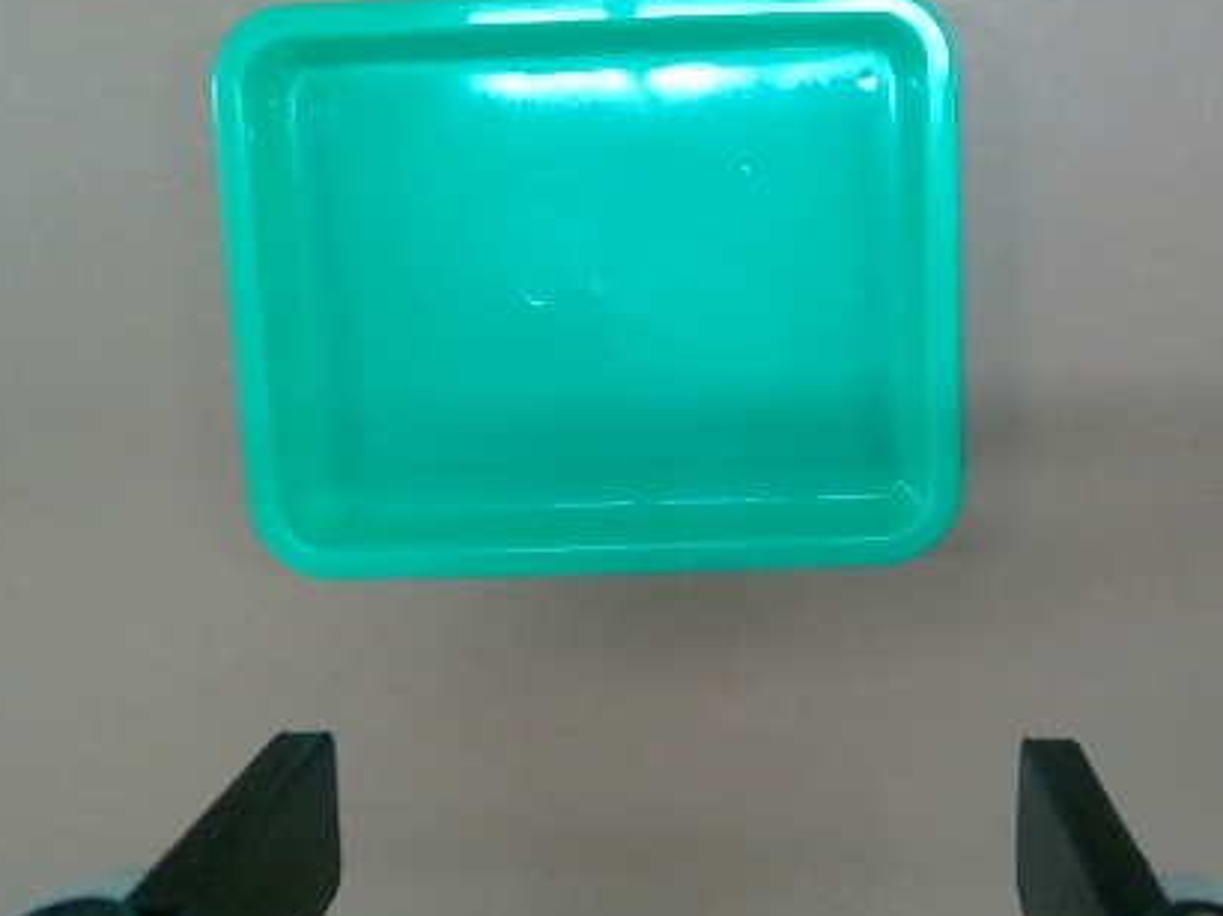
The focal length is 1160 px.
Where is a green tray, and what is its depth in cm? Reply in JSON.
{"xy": [598, 267], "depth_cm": 55.2}
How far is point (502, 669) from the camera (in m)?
0.580
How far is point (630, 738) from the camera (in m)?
0.584
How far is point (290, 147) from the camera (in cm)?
54.3
